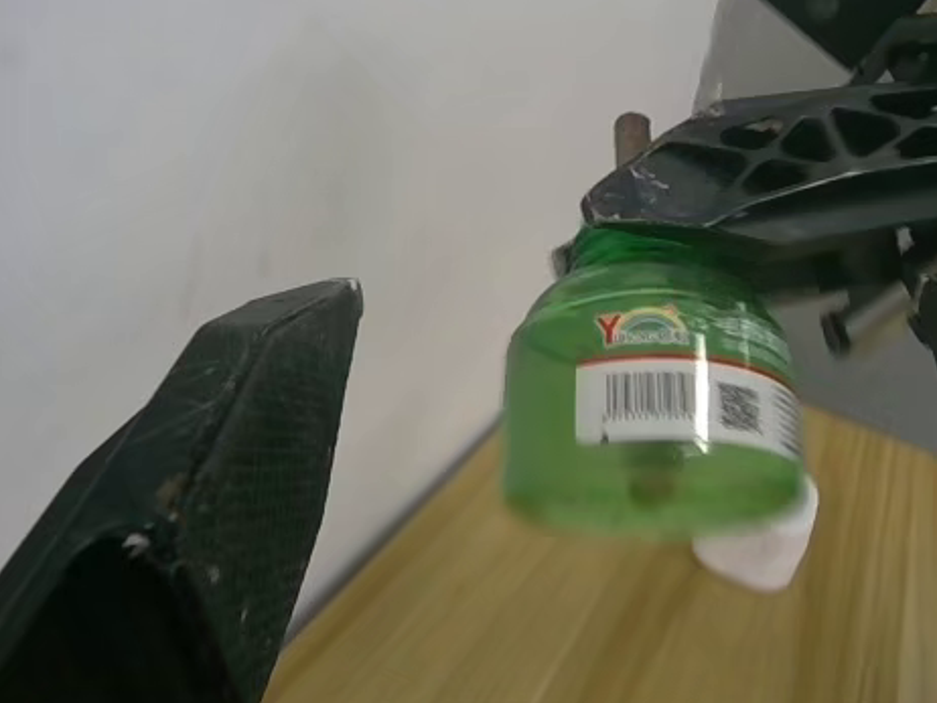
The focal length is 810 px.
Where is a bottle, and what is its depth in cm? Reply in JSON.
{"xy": [650, 402], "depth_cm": 9.1}
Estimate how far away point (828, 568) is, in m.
0.438
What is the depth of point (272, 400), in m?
0.074
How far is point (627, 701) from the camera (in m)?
0.342
